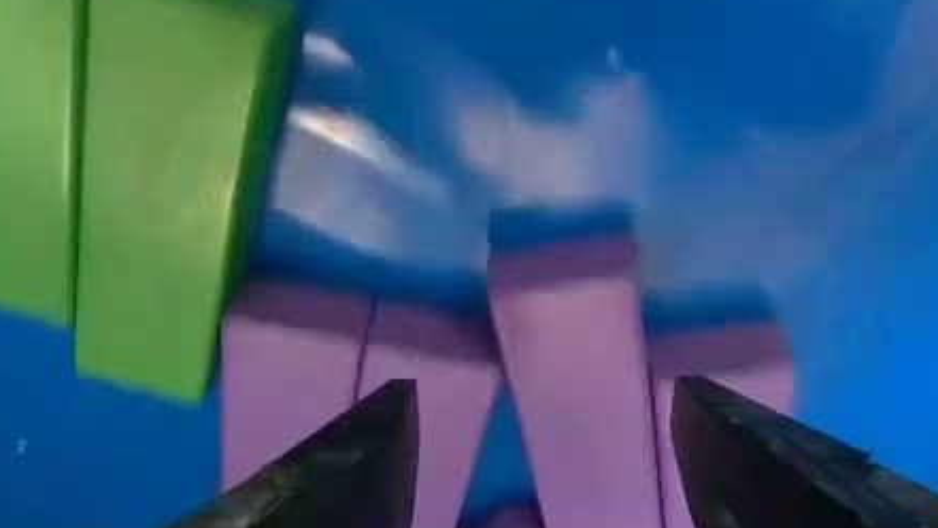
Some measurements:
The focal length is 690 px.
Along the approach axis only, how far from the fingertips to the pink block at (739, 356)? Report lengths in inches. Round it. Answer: 1
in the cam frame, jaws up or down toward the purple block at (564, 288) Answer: up
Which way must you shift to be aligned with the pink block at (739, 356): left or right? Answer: right
